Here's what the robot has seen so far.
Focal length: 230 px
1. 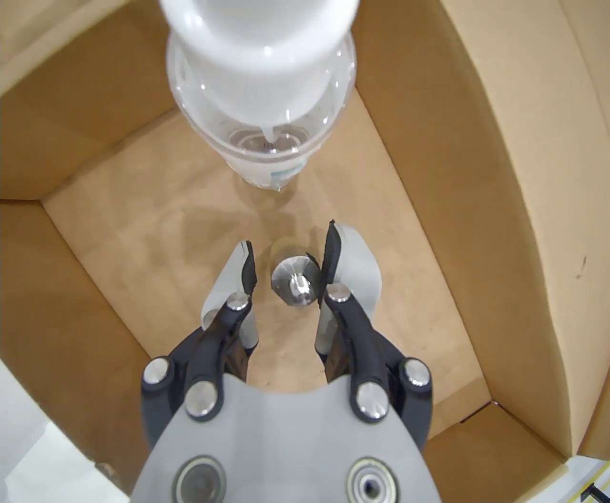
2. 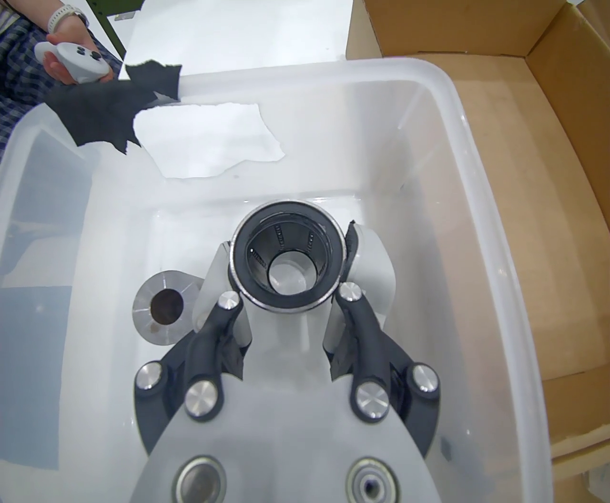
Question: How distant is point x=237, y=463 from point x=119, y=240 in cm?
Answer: approx 19.5 cm

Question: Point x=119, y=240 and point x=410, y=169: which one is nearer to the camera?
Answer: Point x=410, y=169, by the look of it.

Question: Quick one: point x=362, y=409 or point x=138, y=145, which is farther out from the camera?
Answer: It's point x=138, y=145.

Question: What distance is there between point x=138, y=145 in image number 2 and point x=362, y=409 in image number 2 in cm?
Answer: About 15.4 cm, straight-line.

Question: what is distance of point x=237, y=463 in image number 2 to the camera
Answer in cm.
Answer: 4.7 cm.

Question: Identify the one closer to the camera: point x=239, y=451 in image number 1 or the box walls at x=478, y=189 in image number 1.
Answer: Point x=239, y=451 in image number 1 is closer.

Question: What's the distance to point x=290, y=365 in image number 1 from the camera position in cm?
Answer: About 16.2 cm.

